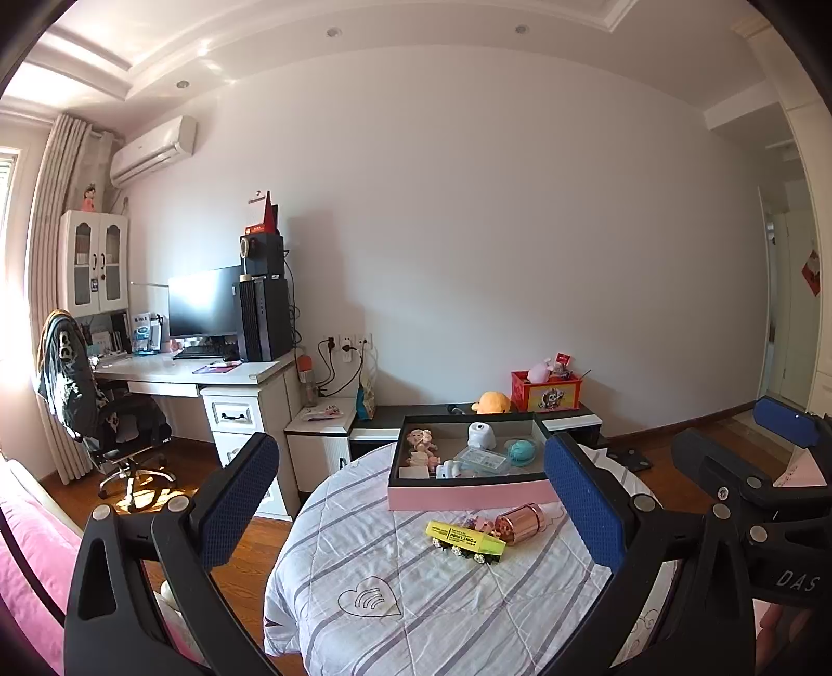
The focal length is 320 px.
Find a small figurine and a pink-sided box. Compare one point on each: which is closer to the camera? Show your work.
Small figurine: pixel (492, 402), depth ≈ 139.2 cm
Pink-sided box: pixel (524, 484), depth ≈ 41.4 cm
Depths: 41.4 < 139.2
Closer to the camera: pink-sided box
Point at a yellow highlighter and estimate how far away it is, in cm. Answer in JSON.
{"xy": [466, 543], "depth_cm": 33.2}
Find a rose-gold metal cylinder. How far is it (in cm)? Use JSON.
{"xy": [518, 524], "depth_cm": 33.9}
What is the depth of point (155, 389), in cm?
115.1
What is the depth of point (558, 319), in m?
1.607
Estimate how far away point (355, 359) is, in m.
1.648
